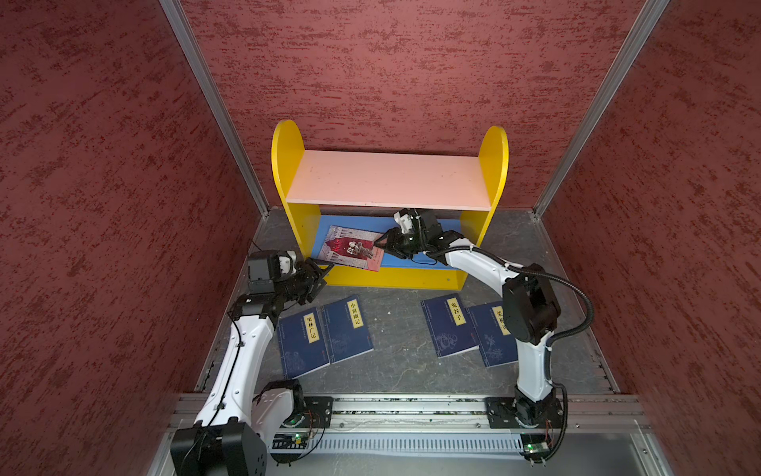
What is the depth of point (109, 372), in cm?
57.8
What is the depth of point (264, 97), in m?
0.899
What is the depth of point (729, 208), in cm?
57.2
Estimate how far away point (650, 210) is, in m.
0.745
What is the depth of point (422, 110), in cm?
92.3
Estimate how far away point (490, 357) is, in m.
0.840
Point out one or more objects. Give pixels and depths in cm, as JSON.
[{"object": "aluminium base rail", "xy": [352, 411], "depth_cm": 76.7}]
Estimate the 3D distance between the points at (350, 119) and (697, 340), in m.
1.062
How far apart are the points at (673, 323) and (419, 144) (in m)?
0.849
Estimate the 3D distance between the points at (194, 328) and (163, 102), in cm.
60.5
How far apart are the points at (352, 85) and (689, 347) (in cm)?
108.2
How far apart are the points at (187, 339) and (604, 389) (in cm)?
119.1
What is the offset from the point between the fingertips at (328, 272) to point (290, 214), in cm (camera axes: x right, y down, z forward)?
-8.0, -15.7, -7.4
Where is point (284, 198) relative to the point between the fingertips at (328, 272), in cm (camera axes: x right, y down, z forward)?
-7.9, -19.1, -11.3
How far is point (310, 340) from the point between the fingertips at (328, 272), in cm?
23.7
